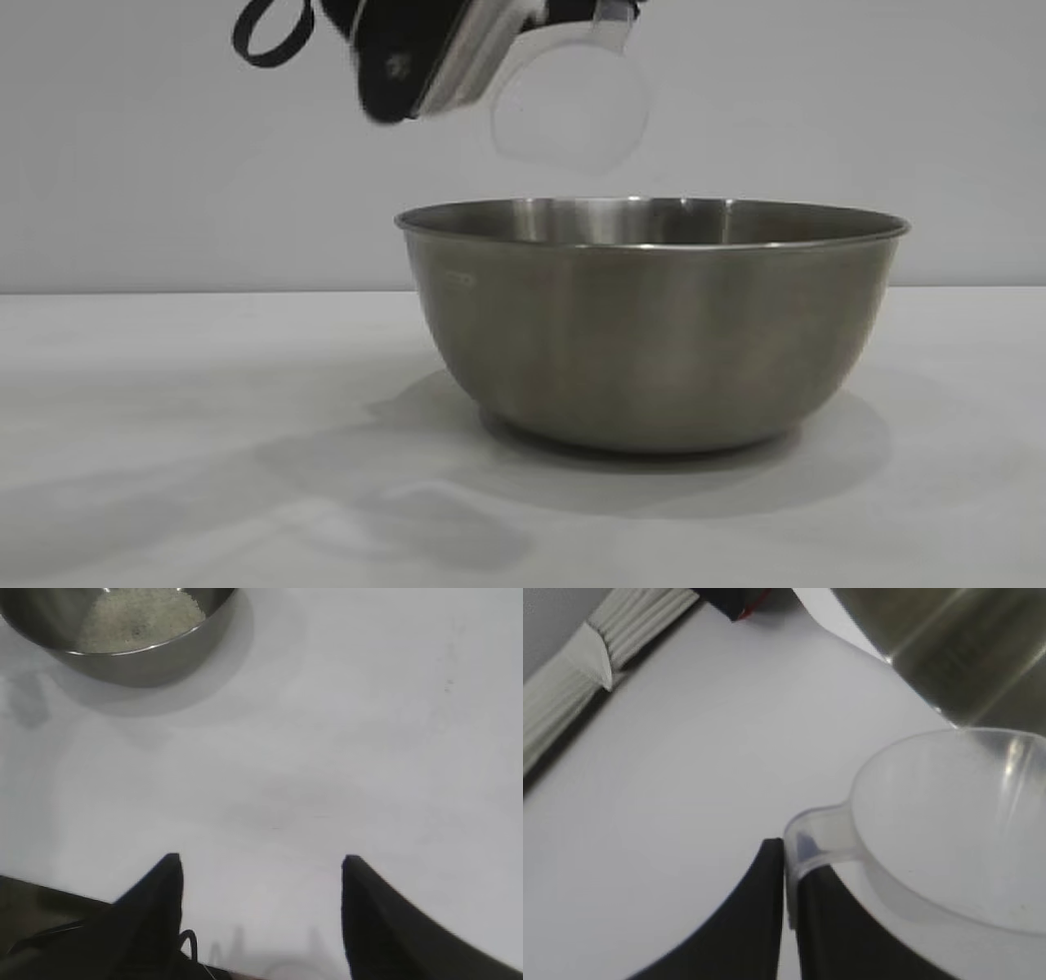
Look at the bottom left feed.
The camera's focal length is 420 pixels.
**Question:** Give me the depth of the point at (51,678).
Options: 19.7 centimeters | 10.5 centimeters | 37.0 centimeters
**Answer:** 37.0 centimeters

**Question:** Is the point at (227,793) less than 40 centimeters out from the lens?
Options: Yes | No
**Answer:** Yes

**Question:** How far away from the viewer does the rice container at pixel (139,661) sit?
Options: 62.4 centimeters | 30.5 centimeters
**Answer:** 30.5 centimeters

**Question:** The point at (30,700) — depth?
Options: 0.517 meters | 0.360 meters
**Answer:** 0.360 meters

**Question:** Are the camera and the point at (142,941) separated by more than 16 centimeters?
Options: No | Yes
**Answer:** No

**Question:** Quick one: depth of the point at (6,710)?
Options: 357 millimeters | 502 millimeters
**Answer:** 357 millimeters

